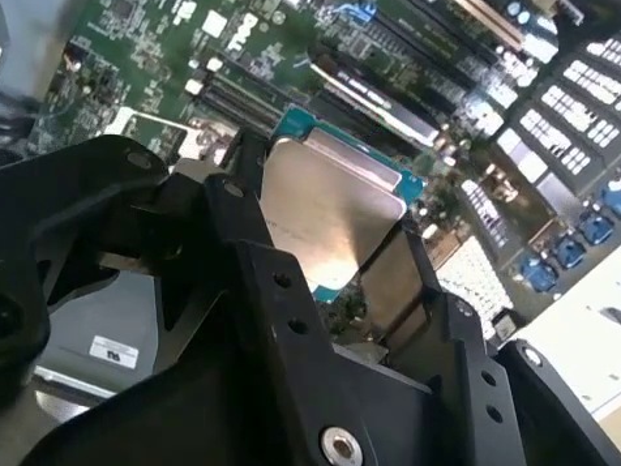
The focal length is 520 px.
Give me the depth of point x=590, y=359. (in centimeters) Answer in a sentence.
Seen from the camera, point x=590, y=359 lies at a depth of 56.8 centimeters.
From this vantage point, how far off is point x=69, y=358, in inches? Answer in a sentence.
Point x=69, y=358 is at a depth of 12.5 inches.
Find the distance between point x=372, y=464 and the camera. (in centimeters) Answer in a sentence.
Point x=372, y=464 has a depth from the camera of 6.4 centimeters.
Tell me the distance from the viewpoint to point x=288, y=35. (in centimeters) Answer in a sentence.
The estimated depth of point x=288, y=35 from the camera is 33.5 centimeters.
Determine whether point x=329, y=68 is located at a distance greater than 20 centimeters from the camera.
yes
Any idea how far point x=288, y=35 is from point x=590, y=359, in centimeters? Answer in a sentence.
The distance of point x=288, y=35 from point x=590, y=359 is about 47.9 centimeters.
